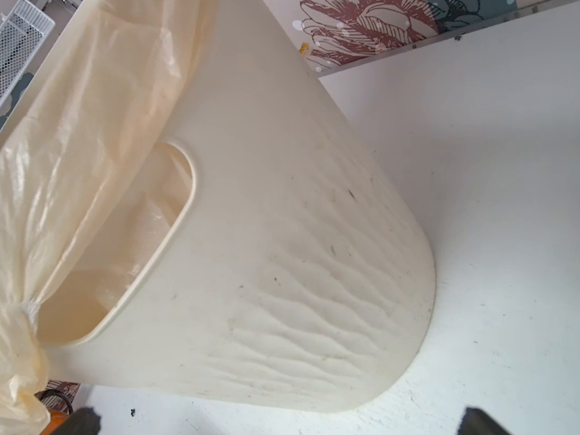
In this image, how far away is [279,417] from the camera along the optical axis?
35.9cm

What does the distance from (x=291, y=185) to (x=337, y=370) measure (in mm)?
136

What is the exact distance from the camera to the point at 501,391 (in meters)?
0.26

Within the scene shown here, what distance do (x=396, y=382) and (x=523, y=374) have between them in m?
0.09

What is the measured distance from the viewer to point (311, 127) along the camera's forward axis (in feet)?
0.62

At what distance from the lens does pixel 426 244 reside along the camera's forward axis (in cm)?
32.4

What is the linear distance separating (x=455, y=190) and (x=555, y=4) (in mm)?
223

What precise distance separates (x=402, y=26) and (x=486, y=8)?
0.10m

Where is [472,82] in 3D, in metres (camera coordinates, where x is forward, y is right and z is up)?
(0.383, 0.186, 0.129)

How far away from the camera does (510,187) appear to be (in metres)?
0.31

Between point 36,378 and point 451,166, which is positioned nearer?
point 36,378

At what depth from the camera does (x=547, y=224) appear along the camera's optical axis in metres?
0.28

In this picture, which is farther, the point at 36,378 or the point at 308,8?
the point at 308,8

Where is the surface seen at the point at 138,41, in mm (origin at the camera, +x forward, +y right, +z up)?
(110, -47, 50)

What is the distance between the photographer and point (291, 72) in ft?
0.60

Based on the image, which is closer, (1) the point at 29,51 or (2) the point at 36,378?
(2) the point at 36,378

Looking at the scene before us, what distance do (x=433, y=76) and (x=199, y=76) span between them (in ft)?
1.20

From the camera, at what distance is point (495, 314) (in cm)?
28.0

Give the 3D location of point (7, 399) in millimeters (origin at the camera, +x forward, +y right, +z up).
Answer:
(135, -108, -65)

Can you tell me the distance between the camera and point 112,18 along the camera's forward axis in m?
0.11

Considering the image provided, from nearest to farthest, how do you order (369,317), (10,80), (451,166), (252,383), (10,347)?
1. (10,347)
2. (252,383)
3. (369,317)
4. (451,166)
5. (10,80)

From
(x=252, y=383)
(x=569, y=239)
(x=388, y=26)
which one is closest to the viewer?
(x=252, y=383)

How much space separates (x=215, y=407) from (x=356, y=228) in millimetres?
310
